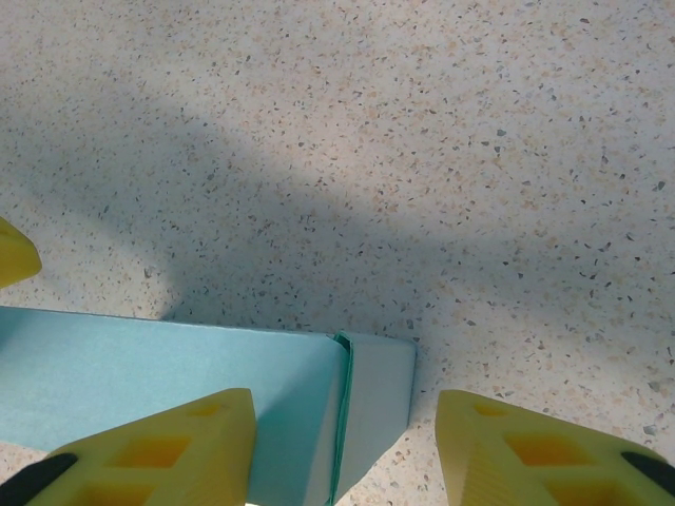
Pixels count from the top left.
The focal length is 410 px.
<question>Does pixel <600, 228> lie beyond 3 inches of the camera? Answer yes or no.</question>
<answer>Yes.</answer>
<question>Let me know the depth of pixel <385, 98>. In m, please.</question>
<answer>Pixel <385, 98> sits about 0.232 metres away.</answer>
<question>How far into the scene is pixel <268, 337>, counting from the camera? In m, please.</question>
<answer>It's 0.107 metres away.</answer>
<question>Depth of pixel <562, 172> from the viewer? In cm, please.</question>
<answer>The depth is 19.3 centimetres.</answer>
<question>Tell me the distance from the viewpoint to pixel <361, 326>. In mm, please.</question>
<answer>Depth: 208 millimetres.</answer>
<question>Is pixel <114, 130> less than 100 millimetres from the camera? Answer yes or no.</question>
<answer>No.</answer>
